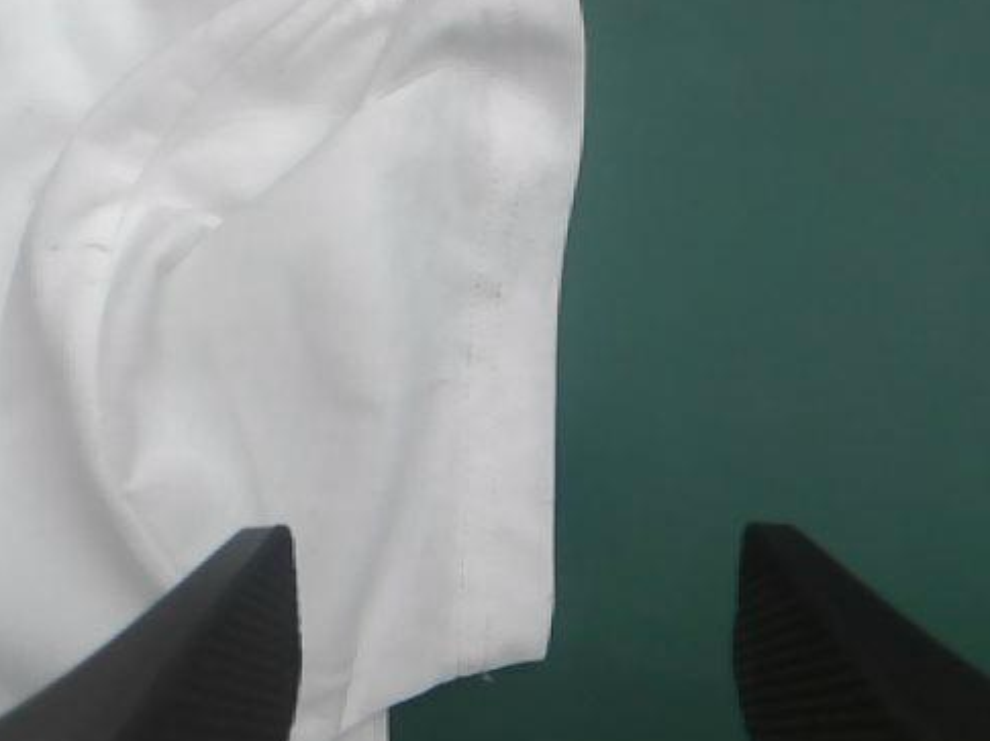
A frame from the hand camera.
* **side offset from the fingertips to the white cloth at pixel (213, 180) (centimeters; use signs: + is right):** -6.6
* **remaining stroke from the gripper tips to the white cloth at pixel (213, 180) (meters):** 0.120
